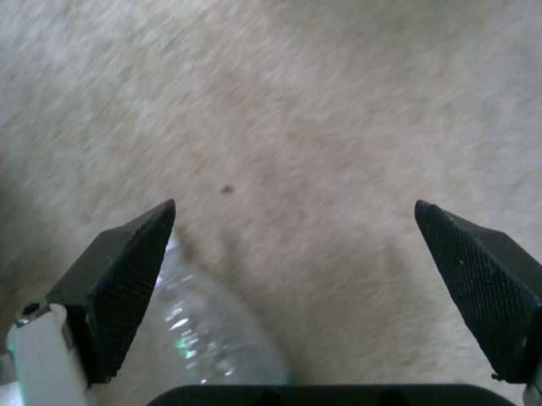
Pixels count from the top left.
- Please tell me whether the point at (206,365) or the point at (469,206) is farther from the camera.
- The point at (469,206)
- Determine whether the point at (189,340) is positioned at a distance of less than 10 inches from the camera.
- Yes
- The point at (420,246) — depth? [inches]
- ~6.8 inches
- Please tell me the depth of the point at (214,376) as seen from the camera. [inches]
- ~5.9 inches
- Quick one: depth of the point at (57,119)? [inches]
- ~5.8 inches
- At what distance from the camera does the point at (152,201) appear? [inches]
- ~6.0 inches
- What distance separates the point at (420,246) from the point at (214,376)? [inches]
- ~5.4 inches
